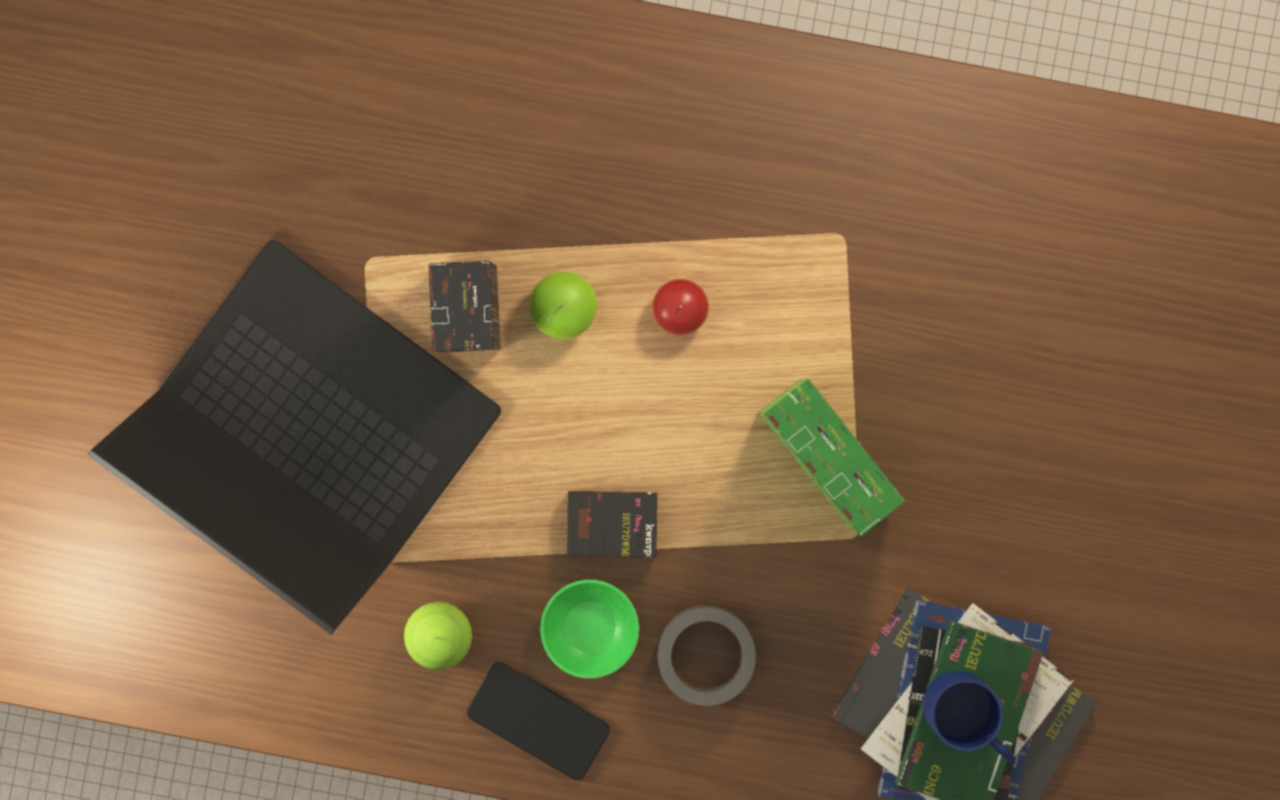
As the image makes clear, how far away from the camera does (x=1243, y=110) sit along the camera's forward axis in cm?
449.1

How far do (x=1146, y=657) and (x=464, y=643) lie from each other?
73.2 centimetres

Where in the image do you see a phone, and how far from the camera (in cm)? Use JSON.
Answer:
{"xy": [538, 720], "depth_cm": 378.0}

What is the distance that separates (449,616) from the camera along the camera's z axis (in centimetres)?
373.0

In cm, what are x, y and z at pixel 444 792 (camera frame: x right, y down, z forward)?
(-25.0, 50.1, 449.8)

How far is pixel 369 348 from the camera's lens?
12.381 ft

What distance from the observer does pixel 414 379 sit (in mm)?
3774

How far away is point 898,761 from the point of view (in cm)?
373.4

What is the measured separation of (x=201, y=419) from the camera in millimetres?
3774

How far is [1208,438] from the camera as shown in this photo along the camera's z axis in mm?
3785

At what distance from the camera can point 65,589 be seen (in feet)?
12.429

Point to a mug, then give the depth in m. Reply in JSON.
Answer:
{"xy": [965, 712], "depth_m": 3.684}

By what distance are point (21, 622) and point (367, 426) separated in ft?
1.407

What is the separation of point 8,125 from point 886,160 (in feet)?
3.097

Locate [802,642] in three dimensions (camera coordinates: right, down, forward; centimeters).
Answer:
(17.5, 26.1, 378.7)

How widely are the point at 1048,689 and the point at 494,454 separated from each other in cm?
64.1
